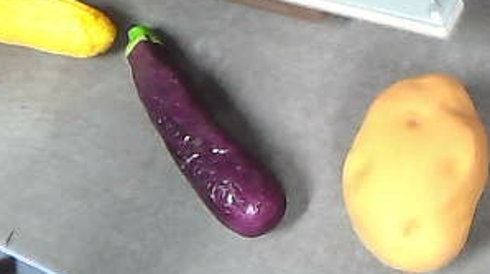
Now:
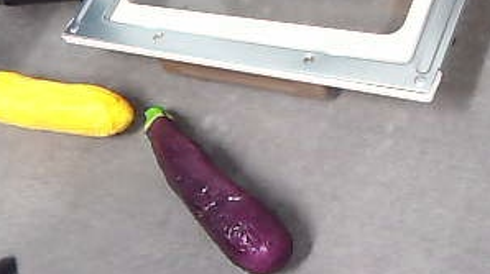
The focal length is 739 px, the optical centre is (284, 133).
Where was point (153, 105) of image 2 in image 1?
[138, 23]
